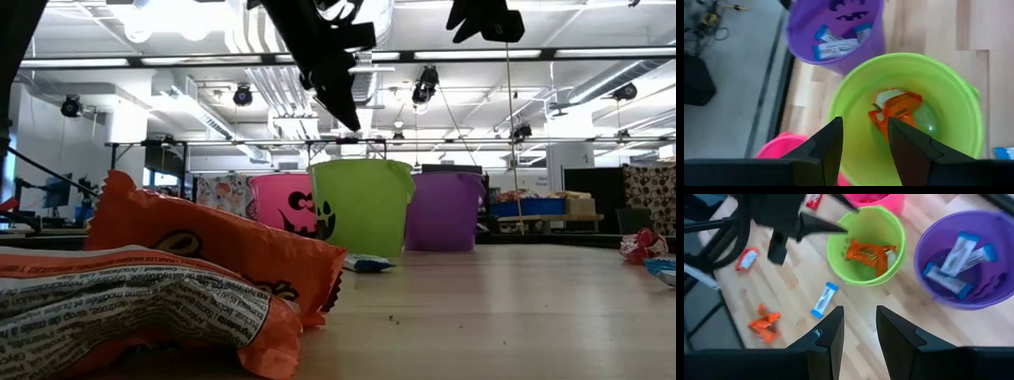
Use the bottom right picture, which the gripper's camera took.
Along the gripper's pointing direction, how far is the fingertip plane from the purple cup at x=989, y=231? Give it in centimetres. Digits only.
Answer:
18.5
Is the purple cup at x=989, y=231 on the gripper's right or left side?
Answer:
right
